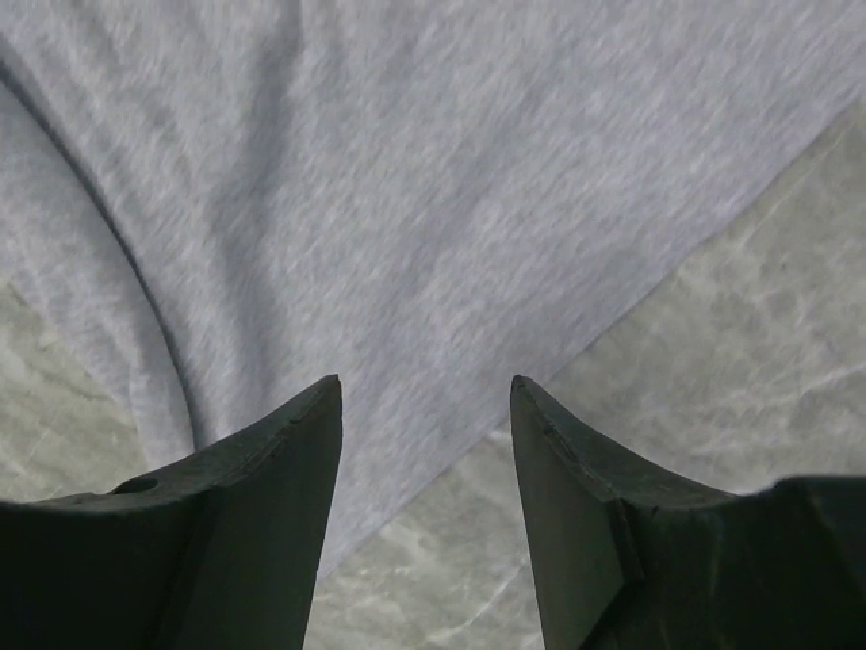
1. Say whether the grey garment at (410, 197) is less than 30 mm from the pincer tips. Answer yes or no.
No.
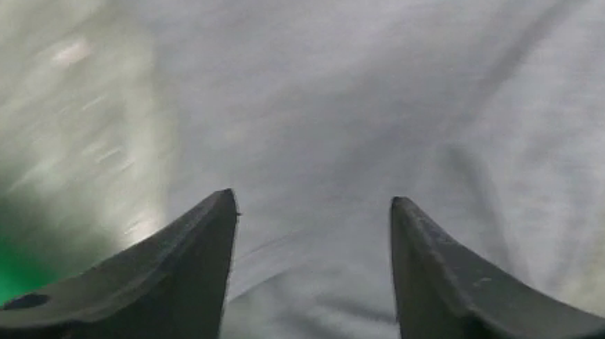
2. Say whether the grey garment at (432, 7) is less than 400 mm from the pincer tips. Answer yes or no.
Yes.
